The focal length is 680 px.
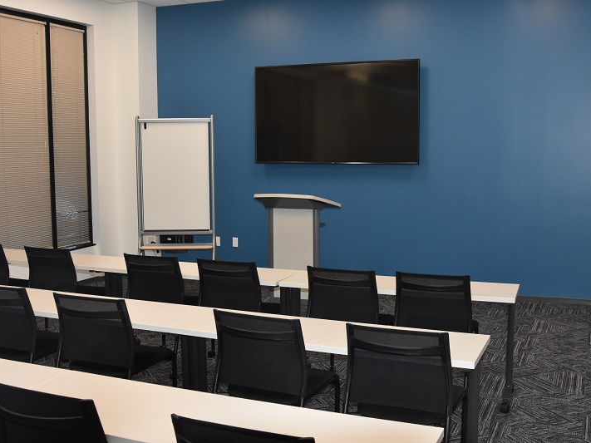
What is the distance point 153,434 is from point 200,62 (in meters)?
6.86

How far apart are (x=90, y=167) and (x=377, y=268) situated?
12.4 feet

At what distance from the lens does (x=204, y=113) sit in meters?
8.52

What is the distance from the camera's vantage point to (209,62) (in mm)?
8460

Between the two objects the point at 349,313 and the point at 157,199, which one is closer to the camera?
the point at 349,313

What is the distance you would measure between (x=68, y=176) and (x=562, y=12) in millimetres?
5808

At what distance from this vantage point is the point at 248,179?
27.5ft

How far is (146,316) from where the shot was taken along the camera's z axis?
3.76 metres

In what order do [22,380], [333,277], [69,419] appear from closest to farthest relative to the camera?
[69,419] < [22,380] < [333,277]

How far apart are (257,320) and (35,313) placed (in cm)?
153

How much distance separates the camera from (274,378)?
3.23 meters

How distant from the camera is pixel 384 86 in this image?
750 cm

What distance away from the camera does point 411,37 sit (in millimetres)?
7441

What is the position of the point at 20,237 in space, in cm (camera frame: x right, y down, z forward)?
(-303, 17, 749)

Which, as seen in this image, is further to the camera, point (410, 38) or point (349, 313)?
point (410, 38)

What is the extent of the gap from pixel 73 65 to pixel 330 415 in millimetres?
6886

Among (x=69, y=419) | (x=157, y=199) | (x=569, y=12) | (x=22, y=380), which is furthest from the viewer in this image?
(x=157, y=199)

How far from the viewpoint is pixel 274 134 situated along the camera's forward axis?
8.09m

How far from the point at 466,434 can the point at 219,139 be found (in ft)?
19.5

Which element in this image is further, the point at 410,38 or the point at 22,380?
the point at 410,38

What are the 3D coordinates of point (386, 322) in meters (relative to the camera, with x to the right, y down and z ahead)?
(0.61, 0.68, 4.54)

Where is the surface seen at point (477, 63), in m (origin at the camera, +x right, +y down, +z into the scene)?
(1.95, -1.69, 7.21)

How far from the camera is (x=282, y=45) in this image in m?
8.07
